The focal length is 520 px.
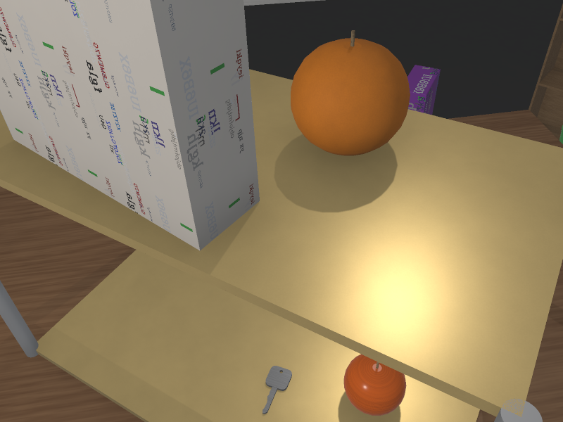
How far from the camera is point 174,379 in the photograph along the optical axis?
0.604m

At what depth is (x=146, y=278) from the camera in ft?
2.361

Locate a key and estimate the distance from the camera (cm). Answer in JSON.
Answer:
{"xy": [276, 383], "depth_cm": 59.1}

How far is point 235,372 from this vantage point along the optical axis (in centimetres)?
60.8

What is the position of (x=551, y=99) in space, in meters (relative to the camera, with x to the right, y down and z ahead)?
(1.234, -0.510, 2.378)

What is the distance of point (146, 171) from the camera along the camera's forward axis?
30.4 cm

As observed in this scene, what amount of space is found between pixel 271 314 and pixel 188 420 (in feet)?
0.542

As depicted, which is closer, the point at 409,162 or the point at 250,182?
the point at 250,182

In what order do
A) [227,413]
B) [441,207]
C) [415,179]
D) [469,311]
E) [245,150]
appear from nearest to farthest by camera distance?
[469,311] < [245,150] < [441,207] < [415,179] < [227,413]

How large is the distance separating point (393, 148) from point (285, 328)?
33.4 cm

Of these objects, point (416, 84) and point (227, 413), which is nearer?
point (227, 413)

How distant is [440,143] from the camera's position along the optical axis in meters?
0.394

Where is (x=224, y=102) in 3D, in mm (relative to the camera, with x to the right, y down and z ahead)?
(-31, -59, 281)

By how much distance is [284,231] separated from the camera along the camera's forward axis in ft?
1.077

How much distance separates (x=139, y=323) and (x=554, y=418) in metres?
0.494

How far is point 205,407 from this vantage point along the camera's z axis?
57.7 centimetres

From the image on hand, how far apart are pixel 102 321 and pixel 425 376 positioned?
20.29 inches

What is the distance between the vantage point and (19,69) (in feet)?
1.102
